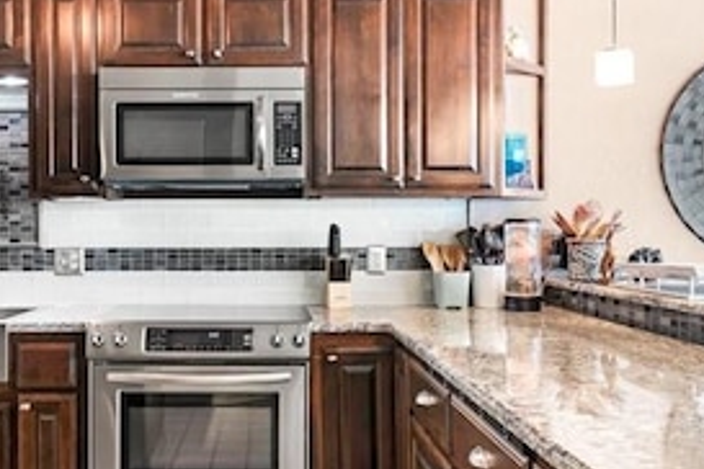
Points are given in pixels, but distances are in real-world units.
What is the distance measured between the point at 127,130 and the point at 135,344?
2.61 feet

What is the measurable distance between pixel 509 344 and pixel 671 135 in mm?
1853

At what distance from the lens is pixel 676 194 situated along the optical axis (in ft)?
12.4

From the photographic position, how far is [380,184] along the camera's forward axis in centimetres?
330

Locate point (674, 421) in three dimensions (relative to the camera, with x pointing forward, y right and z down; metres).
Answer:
(1.35, 0.48, 0.29)

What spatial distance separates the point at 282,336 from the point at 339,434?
0.39 m

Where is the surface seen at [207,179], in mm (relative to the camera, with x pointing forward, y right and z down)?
(3097, -523, -195)

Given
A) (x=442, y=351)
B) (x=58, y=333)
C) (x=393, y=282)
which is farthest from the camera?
(x=393, y=282)

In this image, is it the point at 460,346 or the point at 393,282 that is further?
the point at 393,282

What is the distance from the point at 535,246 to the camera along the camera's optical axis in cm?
336

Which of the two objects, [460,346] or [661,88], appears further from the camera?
[661,88]

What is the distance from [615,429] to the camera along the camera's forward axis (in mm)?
1275

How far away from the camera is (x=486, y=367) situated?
1.90 m

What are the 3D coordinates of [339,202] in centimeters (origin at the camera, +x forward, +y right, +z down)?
(358, -6, -13)

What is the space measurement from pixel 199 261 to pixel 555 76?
167 centimetres

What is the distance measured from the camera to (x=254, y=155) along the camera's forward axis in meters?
3.12

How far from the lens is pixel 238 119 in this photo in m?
3.13

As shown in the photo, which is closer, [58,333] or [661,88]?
[58,333]

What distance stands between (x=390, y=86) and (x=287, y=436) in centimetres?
136

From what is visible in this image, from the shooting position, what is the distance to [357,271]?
3607mm

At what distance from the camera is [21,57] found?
3158mm

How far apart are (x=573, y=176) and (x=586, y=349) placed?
1.70m

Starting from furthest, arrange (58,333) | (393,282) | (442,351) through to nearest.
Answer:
(393,282), (58,333), (442,351)
